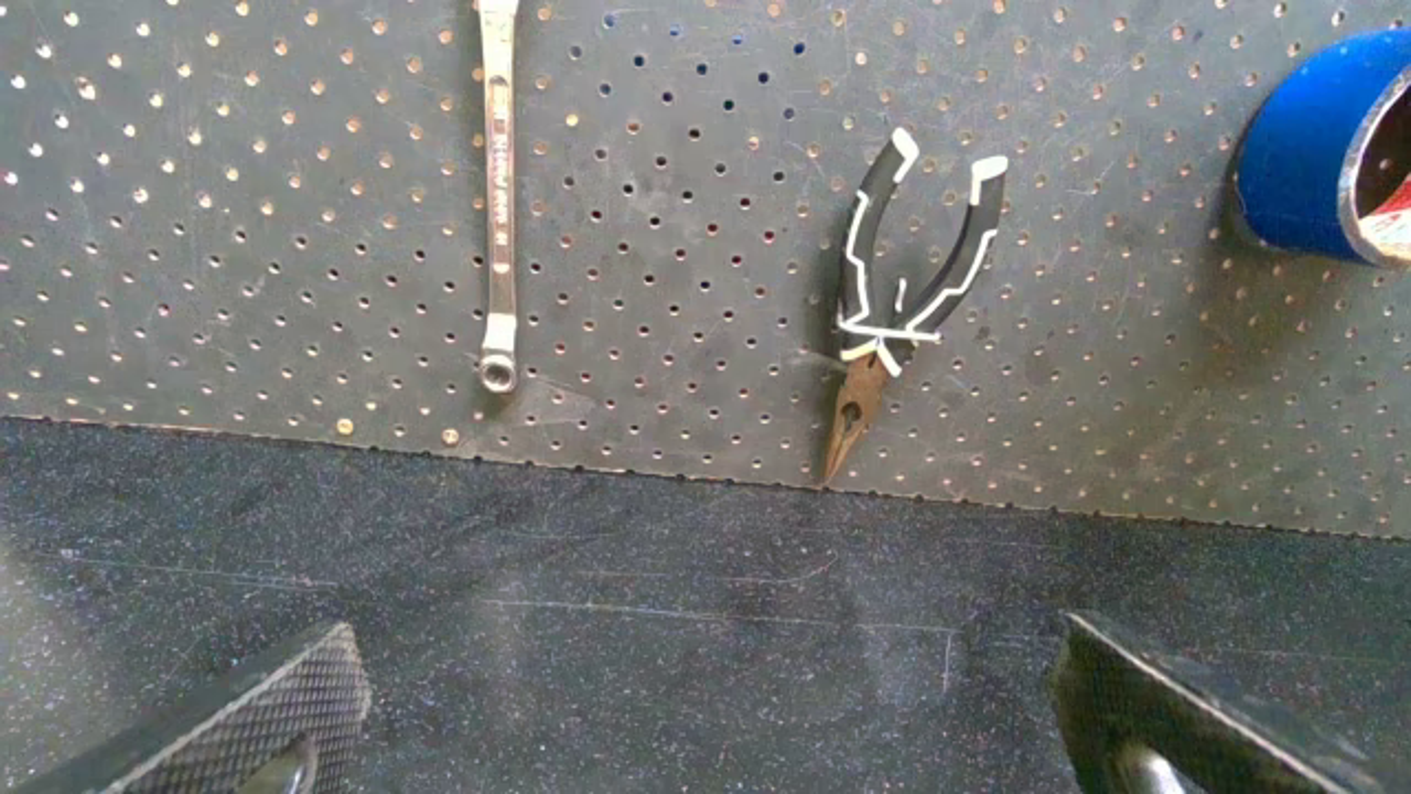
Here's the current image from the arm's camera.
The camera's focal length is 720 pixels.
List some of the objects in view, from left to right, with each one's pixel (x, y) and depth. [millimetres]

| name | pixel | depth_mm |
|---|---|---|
| grey pegboard | [256, 217] | 314 |
| metal combination wrench | [497, 367] | 348 |
| black needle-nose pliers | [880, 336] | 309 |
| blue tape roll | [1299, 164] | 288 |

